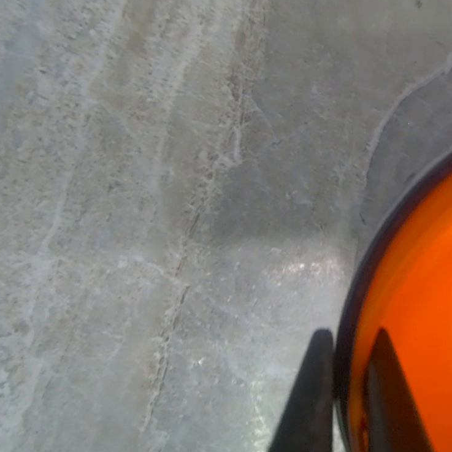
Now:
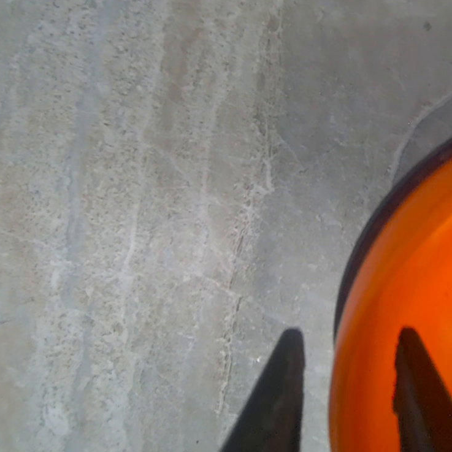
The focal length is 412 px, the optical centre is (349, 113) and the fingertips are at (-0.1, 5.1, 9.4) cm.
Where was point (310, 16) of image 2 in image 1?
out of view
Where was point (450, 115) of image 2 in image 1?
[432, 95]
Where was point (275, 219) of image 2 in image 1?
[239, 195]
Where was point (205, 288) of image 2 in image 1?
[144, 276]
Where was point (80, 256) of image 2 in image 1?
out of view
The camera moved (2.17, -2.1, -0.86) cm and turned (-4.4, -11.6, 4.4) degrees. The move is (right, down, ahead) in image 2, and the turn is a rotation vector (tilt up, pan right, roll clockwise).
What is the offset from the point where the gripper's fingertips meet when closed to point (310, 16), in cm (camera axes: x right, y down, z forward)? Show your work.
Same point in image 1: out of view, so can't triangulate
Depth ≈ 14.3 cm
Right of the camera ≈ -1.4 cm
Down from the camera ≈ -3.2 cm
Offset = (right, down, depth) − fingertips = (-1.4, -3.2, 14.3) − (-0.1, 5.1, 9.4) = (-1.3, -8.3, 4.9) cm
Between the fingers? no
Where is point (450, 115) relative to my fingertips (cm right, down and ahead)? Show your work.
Same point in image 1: (432, 95)
Lens distortion: small
Without the rotation = (432, 95) rotated by (4.4, 11.6, -4.4) degrees = (522, 51)
Shift in x = 522 − 450 = 72 px
Pixels from centre = 522 − 349 = 173 px
Depth = (focal length × move right − pixels from centre × move ahead) / shift = (412 × 2.17 − 173 × (-0.86)) / 72 = (894.04 − (-148.78)) / 72 = 1042.82 / 72 = 14.5 cm
Right of the camera = (x − centre x) × depth / focal length = (450 − 349) × 14.5 / 412 = 3.6 cm
Down from the camera = (y − centre y) × depth / focal length = (115 − 113) × 14.5 / 412 = 0.1 cm
Offset = (right, down, depth) − fingertips = (3.6, 0.1, 14.5) − (-0.1, 5.1, 9.4) = (3.7, -5.0, 5.1) cm
Between the fingers? no
